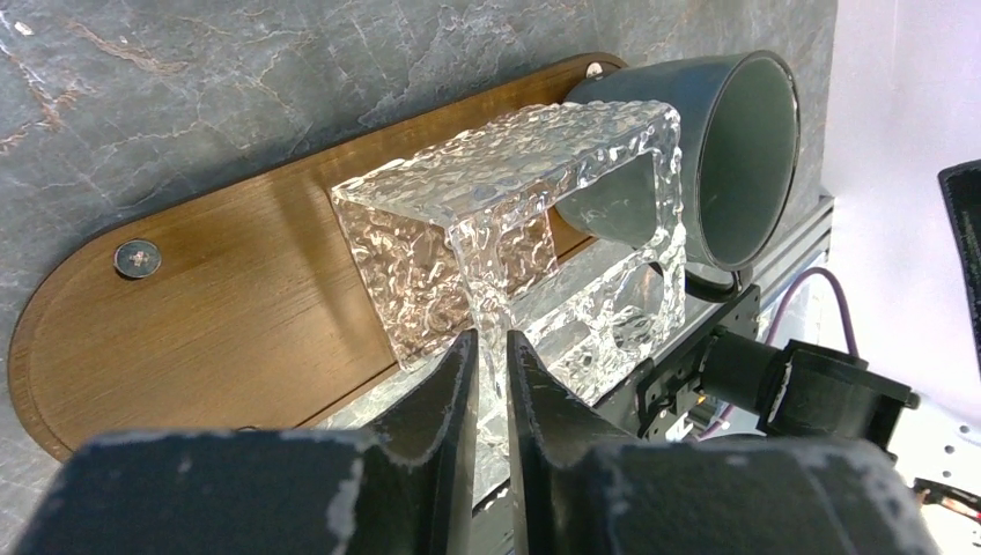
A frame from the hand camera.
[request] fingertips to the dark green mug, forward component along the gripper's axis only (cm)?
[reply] 11.9 cm
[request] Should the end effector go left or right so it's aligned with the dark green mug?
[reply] Right
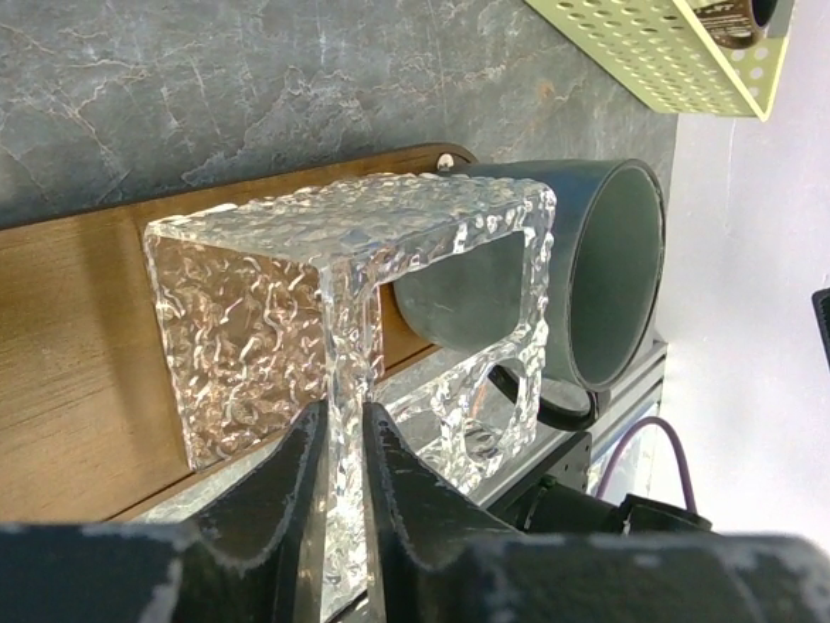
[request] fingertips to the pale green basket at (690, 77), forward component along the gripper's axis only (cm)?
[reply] 31.2 cm
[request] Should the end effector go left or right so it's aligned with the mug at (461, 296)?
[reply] Right
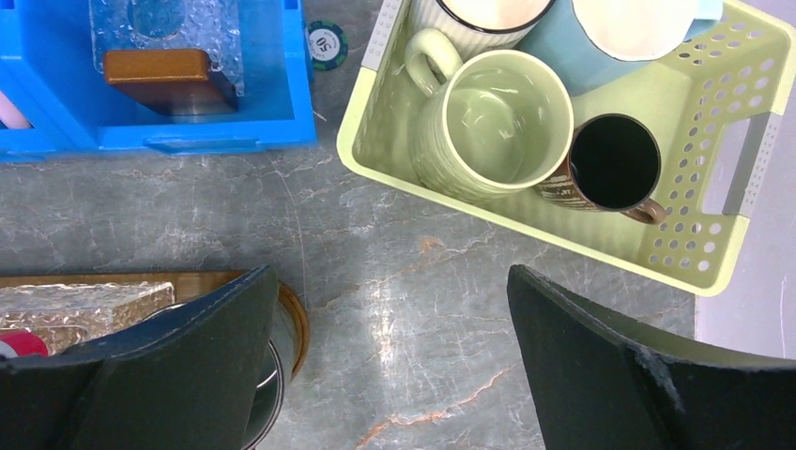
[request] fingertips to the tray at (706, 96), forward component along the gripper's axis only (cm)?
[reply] 22.8 cm
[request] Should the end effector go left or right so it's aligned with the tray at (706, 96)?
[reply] Right
